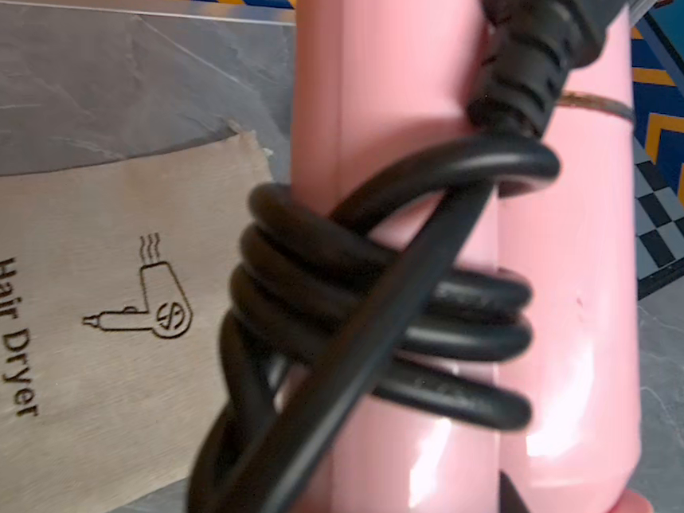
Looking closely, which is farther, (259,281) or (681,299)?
(681,299)

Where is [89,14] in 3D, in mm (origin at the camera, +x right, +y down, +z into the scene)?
(-210, -191, 452)

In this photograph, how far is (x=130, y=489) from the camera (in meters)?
0.323

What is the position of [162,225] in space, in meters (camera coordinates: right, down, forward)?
(-0.125, -0.022, 0.389)

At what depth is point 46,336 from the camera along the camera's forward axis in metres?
0.340

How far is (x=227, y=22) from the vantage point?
1.647ft

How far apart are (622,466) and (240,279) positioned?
0.085 m

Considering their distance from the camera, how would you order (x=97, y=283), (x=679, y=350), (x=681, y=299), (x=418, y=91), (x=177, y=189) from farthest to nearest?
1. (x=681, y=299)
2. (x=679, y=350)
3. (x=177, y=189)
4. (x=97, y=283)
5. (x=418, y=91)

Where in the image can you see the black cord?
(384, 326)

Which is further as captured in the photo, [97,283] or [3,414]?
[97,283]

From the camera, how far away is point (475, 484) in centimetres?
7.4

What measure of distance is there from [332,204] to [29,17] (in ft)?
1.521

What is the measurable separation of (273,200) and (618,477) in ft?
0.286

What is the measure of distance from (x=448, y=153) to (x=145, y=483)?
0.316 metres

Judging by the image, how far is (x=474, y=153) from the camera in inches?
2.58

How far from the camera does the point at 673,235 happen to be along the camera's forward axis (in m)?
0.546

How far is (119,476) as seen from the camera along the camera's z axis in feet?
1.061

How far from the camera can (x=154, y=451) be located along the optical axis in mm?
334
